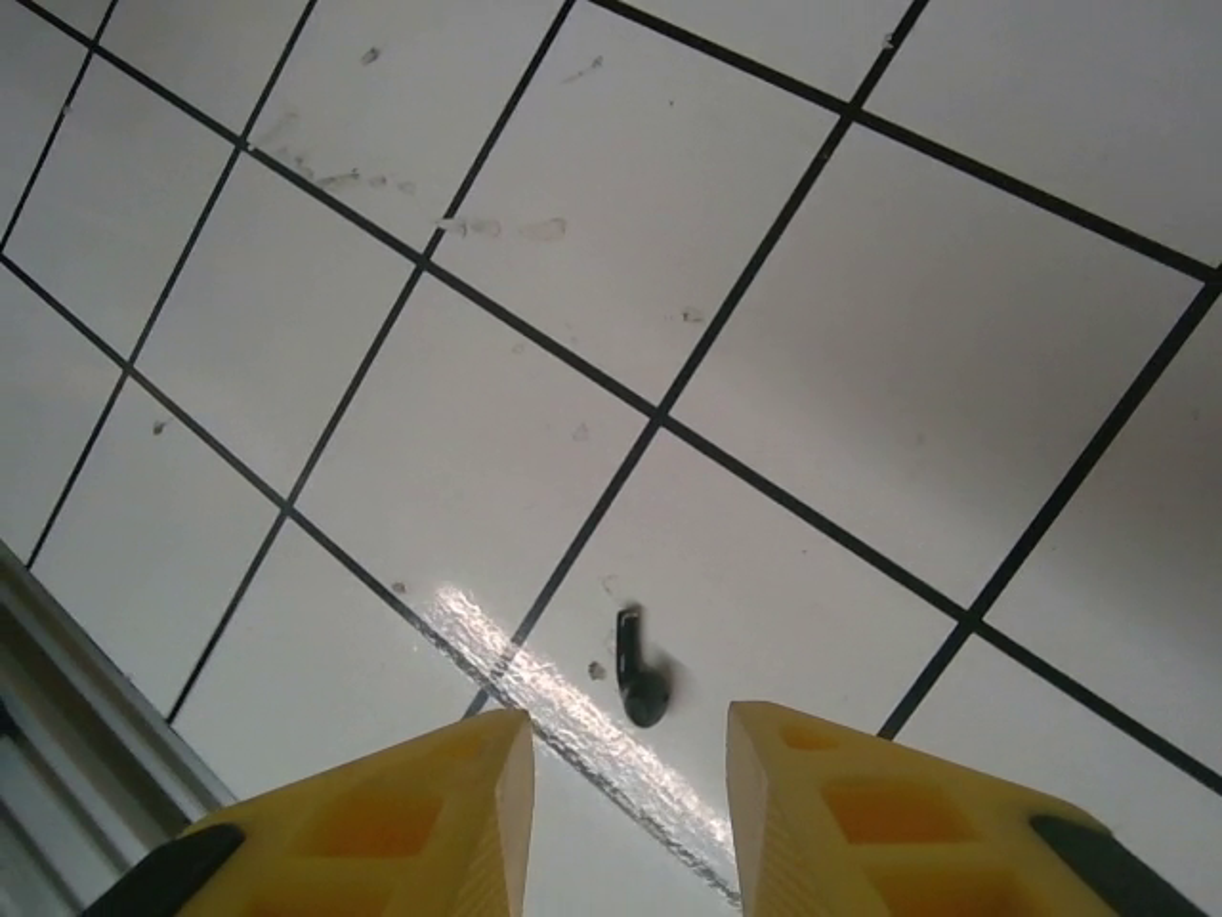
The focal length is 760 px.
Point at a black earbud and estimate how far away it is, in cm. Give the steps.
Position in the image: (642, 682)
Edges: (620, 612), (656, 720)
Size in the image = sqrt((656 - 620)^2 + (720 - 612)^2) = 114 px
True size ≈ 3.2 cm
Depth = focal length * true size / size in the image = 760 * 3.2 / 114 = 21.3 cm
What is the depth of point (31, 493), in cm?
31.6
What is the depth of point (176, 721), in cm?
28.2
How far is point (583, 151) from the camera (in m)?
0.236
